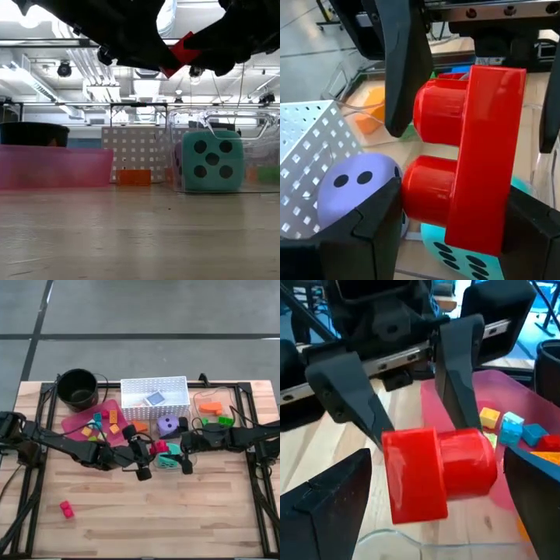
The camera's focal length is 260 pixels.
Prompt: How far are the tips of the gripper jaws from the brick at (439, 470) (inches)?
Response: 1.1 in

